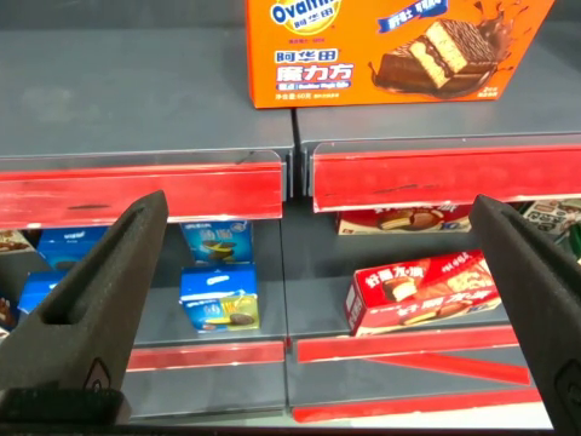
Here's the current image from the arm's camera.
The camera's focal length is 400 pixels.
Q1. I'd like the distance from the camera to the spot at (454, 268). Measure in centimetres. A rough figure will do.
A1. ~54 centimetres

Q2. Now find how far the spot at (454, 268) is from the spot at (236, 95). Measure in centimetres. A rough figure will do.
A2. ~40 centimetres

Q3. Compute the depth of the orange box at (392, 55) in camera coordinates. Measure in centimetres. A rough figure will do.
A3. ~25 centimetres

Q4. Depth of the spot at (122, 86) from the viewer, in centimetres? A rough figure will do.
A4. ~30 centimetres

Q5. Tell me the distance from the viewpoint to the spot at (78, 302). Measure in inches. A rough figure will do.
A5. ~3 inches

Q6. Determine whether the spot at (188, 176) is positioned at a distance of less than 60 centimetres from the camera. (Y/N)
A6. Y

